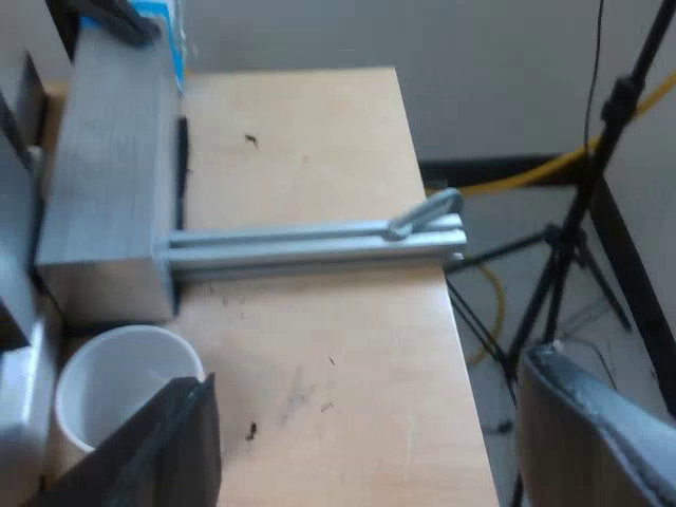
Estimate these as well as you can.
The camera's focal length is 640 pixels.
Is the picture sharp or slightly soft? Slightly soft and blurry
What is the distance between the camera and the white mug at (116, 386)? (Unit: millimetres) 415
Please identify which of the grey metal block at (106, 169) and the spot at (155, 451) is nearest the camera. spot at (155, 451)
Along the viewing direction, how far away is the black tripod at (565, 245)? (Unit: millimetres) 967
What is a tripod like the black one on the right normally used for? Holding equipment steady
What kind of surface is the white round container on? It is on a light wooden surface with a few dark marks.
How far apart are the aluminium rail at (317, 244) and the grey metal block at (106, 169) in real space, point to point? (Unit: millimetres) 169
